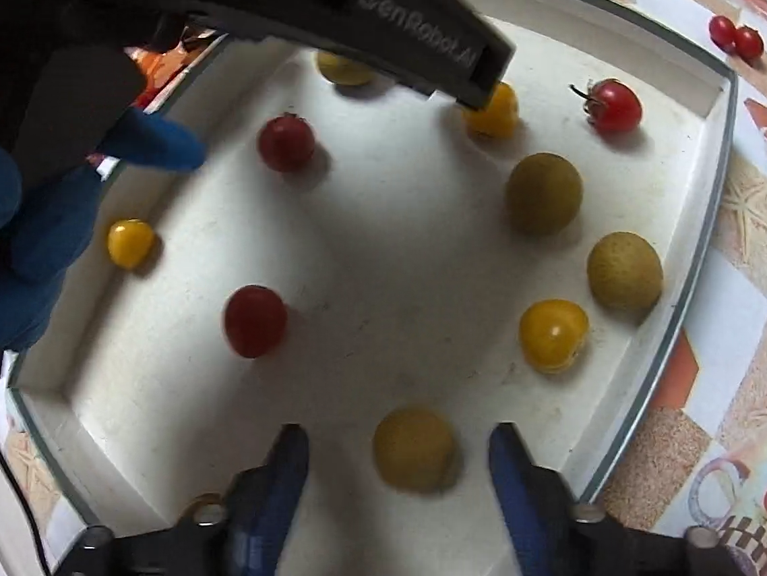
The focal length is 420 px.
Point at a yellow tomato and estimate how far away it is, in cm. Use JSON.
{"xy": [555, 327], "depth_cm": 11.2}
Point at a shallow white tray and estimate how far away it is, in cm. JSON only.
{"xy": [405, 278], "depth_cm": 13.9}
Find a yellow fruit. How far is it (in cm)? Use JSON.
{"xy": [131, 239], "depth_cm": 14.7}
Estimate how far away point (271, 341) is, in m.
0.130
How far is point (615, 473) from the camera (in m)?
0.120
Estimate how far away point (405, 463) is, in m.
0.111
